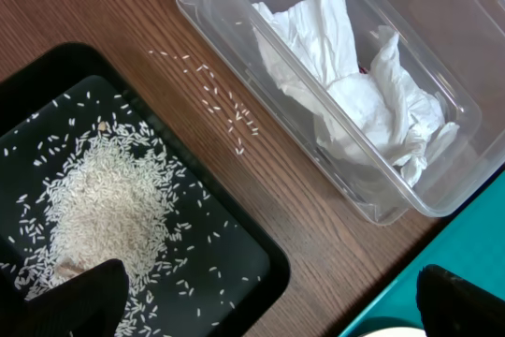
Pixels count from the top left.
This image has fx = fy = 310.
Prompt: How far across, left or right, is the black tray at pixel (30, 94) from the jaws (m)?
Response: 0.216m left

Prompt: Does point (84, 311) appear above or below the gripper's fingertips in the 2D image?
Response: below

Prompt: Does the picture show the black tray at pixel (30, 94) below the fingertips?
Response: no

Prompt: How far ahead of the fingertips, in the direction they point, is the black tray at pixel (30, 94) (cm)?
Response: 19.8cm

